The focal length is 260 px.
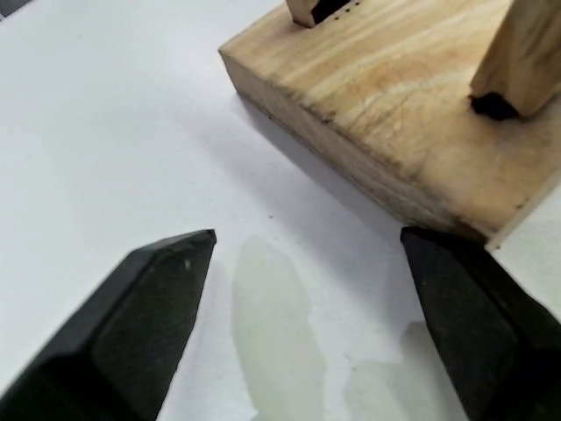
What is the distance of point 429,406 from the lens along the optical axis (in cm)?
7.8

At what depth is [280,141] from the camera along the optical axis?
0.141m

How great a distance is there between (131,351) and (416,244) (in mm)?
76

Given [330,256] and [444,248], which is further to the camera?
[330,256]

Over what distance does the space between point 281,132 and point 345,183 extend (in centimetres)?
5.0

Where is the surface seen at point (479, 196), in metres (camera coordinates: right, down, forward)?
(0.048, -0.007, 0.068)

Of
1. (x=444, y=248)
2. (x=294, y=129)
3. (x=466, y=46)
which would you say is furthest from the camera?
(x=294, y=129)

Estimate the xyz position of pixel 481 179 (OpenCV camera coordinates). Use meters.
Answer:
(0.050, -0.012, 0.070)

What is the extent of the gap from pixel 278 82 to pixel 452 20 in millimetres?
70

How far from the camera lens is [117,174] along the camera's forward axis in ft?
0.502

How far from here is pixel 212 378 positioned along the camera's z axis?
0.093 metres

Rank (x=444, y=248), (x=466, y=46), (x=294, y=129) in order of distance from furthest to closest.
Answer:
(x=294, y=129)
(x=466, y=46)
(x=444, y=248)

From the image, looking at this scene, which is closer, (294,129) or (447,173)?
(447,173)

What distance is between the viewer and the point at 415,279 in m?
0.080

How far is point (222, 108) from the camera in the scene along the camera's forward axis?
0.534ft

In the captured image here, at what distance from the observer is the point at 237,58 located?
0.437ft

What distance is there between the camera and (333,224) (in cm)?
11.2

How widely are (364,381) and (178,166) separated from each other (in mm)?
135

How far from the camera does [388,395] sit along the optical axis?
0.081 m

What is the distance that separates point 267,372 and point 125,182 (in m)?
0.126

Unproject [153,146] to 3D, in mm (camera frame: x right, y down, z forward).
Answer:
(-82, -46, 158)

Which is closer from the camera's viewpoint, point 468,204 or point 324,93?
point 468,204

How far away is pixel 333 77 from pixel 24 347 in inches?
6.86
